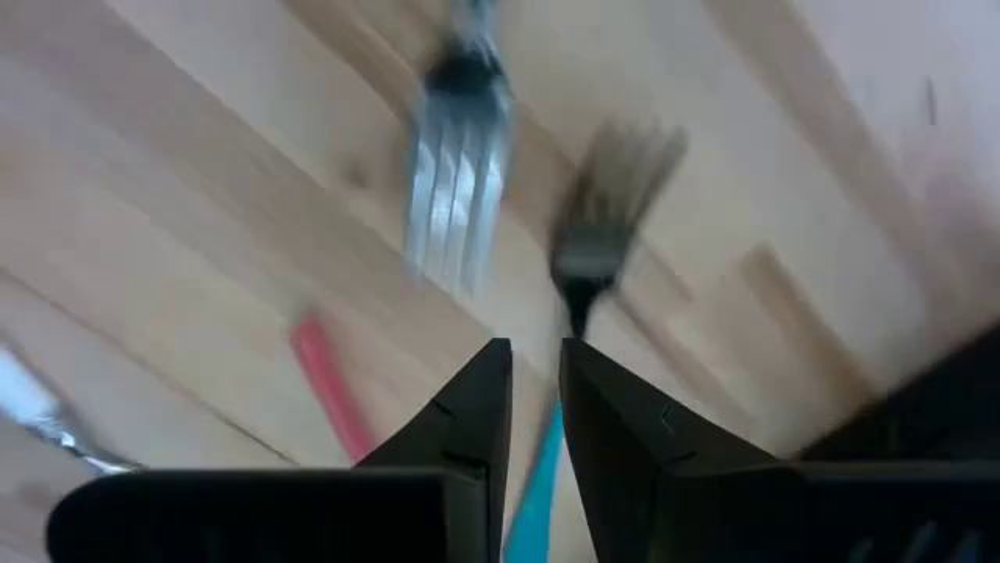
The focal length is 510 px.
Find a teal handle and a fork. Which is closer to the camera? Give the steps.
Teal handle: at (528, 521), depth ≈ 21.0 cm
Fork: at (463, 124), depth ≈ 14.3 cm
Compare the depths: 14.3 < 21.0
Closer to the camera: fork
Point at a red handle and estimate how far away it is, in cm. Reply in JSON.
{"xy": [310, 343], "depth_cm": 17.2}
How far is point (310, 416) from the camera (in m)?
0.185
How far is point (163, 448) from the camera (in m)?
0.188
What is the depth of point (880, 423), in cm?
19.3
